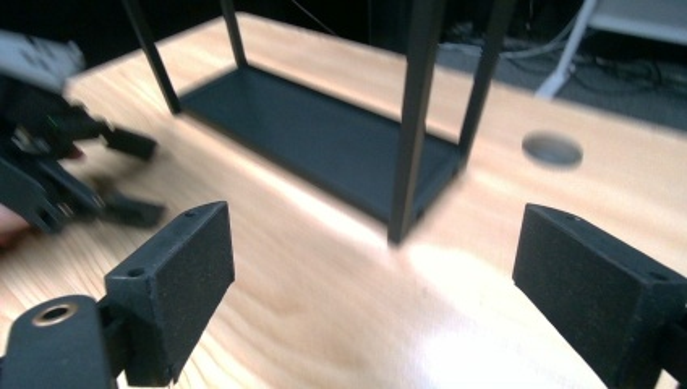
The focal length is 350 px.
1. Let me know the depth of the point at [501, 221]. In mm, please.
247 millimetres
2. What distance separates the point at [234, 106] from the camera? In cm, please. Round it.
35 centimetres
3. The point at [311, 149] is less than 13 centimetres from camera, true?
no
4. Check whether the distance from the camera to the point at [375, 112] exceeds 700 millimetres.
no
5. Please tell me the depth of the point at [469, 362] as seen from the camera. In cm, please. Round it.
19 centimetres
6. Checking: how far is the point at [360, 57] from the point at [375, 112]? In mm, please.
139 millimetres
